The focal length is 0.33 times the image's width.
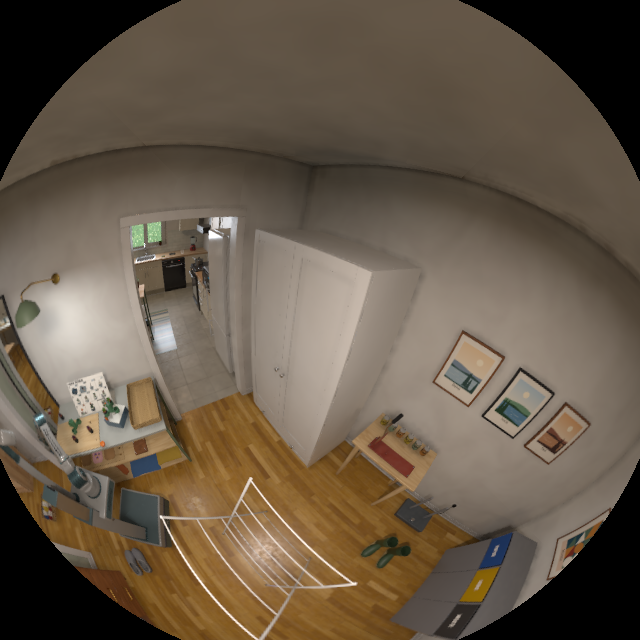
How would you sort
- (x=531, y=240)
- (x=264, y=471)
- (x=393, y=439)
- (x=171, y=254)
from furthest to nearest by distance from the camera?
(x=171, y=254), (x=264, y=471), (x=393, y=439), (x=531, y=240)

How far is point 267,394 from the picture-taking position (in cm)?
191.5

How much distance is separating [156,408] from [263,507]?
4.184 ft

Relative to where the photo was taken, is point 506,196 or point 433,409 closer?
point 506,196

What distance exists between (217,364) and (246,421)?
1.066m

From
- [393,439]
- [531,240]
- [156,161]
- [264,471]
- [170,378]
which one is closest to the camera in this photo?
[531,240]

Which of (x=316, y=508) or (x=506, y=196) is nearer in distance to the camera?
(x=506, y=196)

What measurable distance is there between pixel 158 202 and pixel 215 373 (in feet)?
7.577

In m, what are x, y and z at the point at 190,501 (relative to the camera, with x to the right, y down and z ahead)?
(-1.190, 1.668, 1.145)

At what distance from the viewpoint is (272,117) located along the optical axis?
0.602m

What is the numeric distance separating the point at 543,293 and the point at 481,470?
137.6cm

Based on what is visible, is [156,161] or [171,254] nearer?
[156,161]

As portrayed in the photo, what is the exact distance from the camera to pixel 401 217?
1.184 meters

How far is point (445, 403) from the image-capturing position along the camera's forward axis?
122.3 cm

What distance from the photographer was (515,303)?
0.788 m

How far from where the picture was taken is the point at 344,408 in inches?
55.76

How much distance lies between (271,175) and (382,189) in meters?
0.895

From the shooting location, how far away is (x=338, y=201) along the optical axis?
151.0 centimetres

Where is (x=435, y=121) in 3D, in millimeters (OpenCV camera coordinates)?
(379, -652, 390)

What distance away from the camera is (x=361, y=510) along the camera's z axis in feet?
4.617

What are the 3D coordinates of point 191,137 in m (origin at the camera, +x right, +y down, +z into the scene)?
(-0.763, -1.084, 0.738)

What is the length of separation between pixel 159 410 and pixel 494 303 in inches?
93.28

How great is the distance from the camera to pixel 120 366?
3.899 feet
